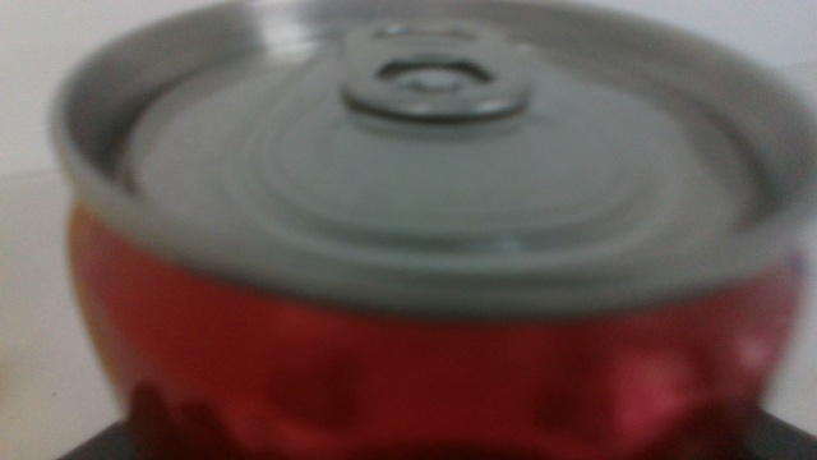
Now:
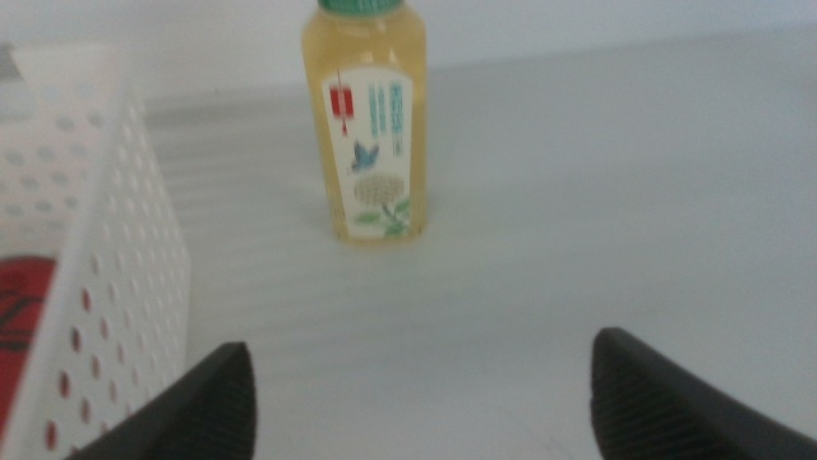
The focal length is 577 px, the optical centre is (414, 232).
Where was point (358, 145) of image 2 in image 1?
out of view
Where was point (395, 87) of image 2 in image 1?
out of view
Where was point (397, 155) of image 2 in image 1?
out of view
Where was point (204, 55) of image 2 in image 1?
out of view
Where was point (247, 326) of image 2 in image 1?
out of view
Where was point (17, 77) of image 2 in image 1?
out of view
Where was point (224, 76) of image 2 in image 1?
out of view
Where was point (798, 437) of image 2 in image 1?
on the gripper
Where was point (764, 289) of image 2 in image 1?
out of view
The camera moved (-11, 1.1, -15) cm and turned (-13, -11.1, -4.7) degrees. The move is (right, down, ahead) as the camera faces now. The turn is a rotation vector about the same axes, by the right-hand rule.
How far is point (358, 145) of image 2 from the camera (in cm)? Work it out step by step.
Same point in image 1: out of view, so can't triangulate
Estimated depth ≈ 28.9 cm
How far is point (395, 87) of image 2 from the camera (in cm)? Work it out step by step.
Same point in image 1: out of view, so can't triangulate
Estimated depth ≈ 26.7 cm
